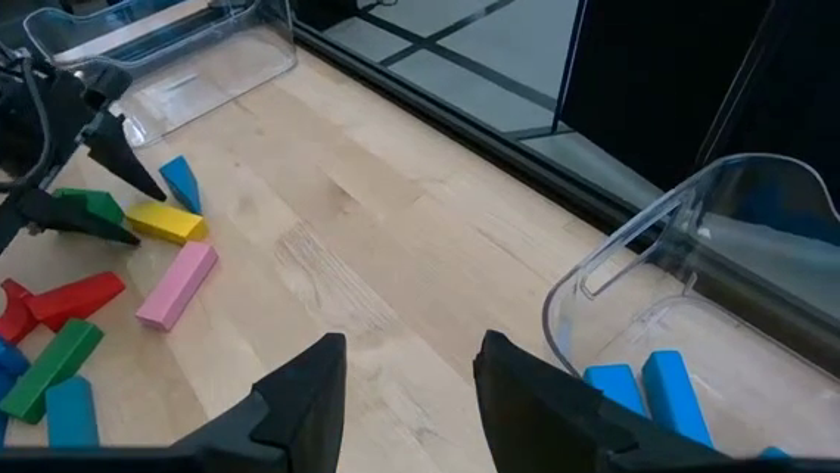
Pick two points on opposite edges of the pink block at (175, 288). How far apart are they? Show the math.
True span ≈ 7.6 cm
Edge pixels: (150, 324), (206, 245)
Span in pixels = √((206 - 150)² + (324 - 245)²) = 97 px
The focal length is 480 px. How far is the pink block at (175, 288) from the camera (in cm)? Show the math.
Depth = focal length × true span / span in pixels = 480 × 7.6 / 97 = 37.6 cm
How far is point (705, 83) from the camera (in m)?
1.154
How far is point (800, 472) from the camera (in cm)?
3.6
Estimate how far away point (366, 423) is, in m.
0.289
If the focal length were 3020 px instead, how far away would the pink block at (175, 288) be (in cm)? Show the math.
Depth = focal length × true span / span in pixels = 3020 × 7.6 / 97 = 236.6 cm
